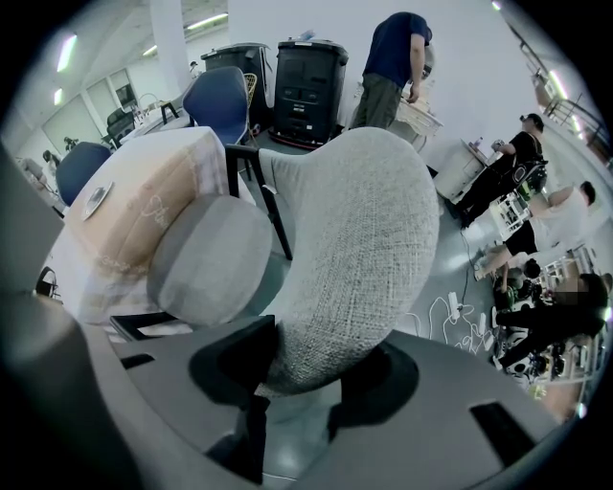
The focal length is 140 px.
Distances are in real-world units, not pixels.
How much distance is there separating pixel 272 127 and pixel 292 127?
313 millimetres

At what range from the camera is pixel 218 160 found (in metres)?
0.399

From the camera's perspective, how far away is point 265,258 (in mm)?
387

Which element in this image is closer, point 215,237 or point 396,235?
point 396,235

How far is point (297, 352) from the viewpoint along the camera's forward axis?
74mm

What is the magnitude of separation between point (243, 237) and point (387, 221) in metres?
0.402

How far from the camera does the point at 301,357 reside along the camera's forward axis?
7.2 cm

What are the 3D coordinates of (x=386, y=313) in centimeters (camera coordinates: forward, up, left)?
(5.7, -3.0, -3.8)

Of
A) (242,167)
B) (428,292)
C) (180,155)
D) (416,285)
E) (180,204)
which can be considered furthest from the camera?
(242,167)

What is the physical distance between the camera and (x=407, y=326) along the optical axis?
0.737 m

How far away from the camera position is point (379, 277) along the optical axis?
6.3cm

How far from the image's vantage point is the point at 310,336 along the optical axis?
7.1 cm

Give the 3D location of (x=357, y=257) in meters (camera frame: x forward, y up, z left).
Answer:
(0.076, -0.005, -0.031)

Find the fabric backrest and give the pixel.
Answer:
(359, 220)

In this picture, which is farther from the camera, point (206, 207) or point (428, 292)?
point (428, 292)

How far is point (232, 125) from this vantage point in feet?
2.365

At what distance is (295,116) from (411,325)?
1.956m

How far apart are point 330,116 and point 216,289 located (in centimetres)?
161.6
